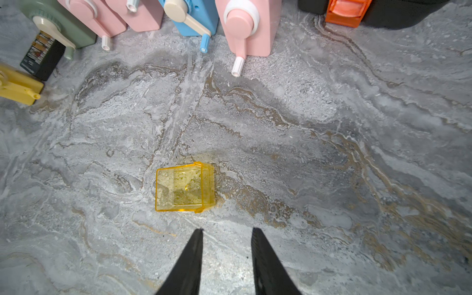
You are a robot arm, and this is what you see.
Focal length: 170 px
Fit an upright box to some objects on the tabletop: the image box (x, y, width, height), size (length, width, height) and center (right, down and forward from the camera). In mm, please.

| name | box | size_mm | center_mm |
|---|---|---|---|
| yellow transparent plastic box | [156, 162, 59, 51] | [81, 52, 18] | [-65, 45, 196] |

